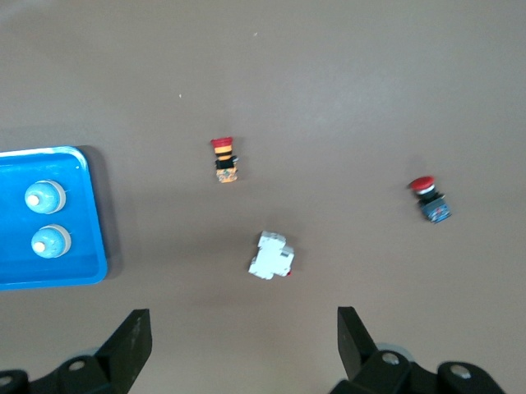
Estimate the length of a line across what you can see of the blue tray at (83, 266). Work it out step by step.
Real size ≈ 26.3 cm
Edges: (44, 149), (54, 286)
Size in pixels = √((54 − 44)² + (286 − 149)²) = 137 px
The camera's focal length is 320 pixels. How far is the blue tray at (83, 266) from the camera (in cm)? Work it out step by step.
Distance from the camera = focal length × real size ÷ size in pixels = 320 × 26.3 ÷ 137 = 61.4 cm
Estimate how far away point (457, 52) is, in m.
0.521
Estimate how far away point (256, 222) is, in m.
0.597
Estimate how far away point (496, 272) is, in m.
0.588
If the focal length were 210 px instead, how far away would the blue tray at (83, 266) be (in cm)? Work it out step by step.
Distance from the camera = focal length × real size ÷ size in pixels = 210 × 26.3 ÷ 137 = 40.3 cm
